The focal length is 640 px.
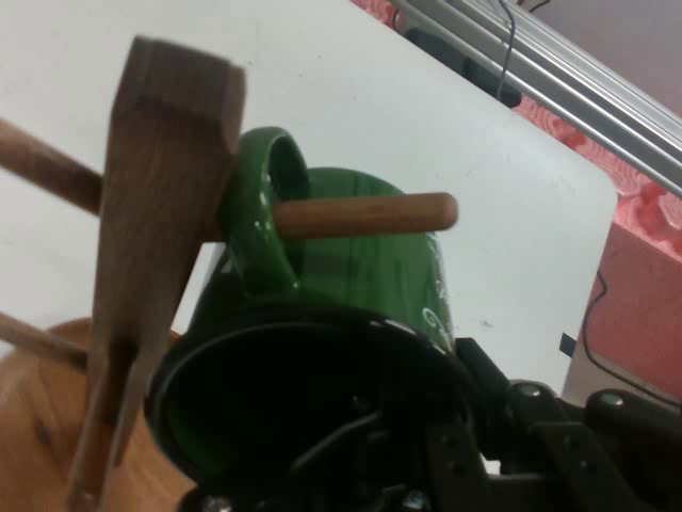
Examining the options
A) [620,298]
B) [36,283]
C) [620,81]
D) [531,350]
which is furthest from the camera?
[620,298]

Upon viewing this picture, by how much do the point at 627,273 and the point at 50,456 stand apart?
96.3cm

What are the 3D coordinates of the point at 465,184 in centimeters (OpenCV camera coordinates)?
(10.9, -6.3, 57.1)

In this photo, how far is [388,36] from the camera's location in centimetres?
62.0

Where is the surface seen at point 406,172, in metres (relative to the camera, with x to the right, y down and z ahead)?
(0.056, -0.071, 0.554)

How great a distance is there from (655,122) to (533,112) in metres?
0.19

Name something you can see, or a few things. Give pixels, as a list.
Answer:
- green mug (363,277)

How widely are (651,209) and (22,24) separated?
2.935ft

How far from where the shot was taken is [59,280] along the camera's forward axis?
41.2 cm

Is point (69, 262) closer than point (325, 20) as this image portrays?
Yes

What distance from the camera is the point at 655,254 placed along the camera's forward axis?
102.0cm

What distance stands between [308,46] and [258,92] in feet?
0.25

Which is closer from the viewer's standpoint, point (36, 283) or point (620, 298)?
point (36, 283)

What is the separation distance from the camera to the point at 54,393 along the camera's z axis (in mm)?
371

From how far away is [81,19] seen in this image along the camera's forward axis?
0.51 m

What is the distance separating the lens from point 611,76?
82.9 cm

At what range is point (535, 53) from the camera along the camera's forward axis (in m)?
0.80

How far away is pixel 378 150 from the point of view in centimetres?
55.4
